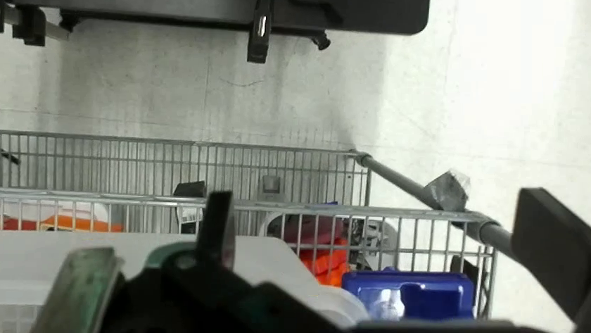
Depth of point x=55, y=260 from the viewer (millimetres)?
414 millimetres, roughly.

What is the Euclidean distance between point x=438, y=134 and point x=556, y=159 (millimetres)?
It's about 318 millimetres.

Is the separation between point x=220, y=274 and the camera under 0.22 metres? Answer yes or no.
Yes.

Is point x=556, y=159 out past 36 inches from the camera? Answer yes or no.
Yes.

